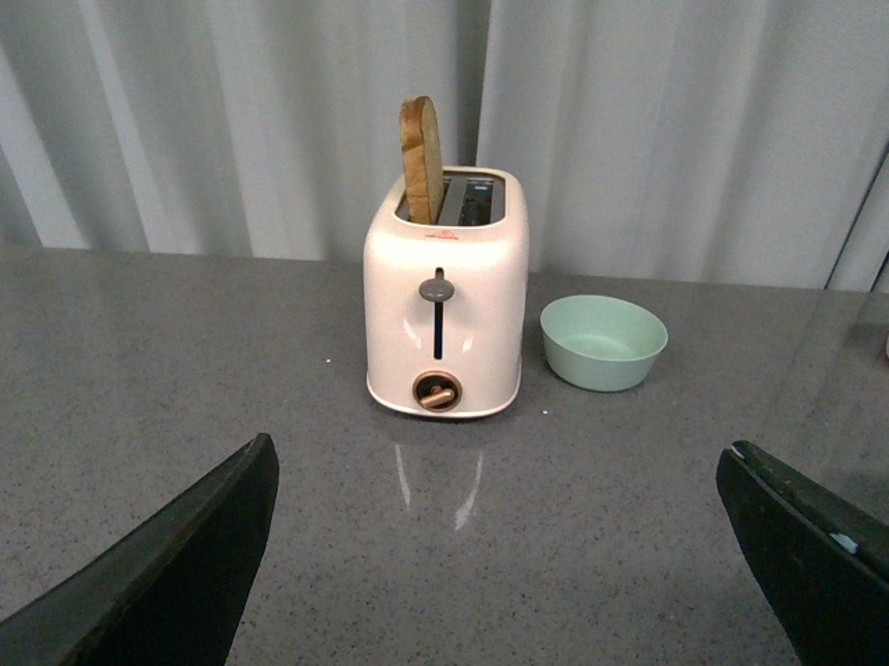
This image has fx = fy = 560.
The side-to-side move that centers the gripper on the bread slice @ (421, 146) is 2.5cm left.
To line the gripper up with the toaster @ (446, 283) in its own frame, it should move 0.7cm left and 8.7cm down.
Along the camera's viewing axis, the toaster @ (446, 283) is 38.1cm out.
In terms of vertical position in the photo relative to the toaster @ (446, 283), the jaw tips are further down.
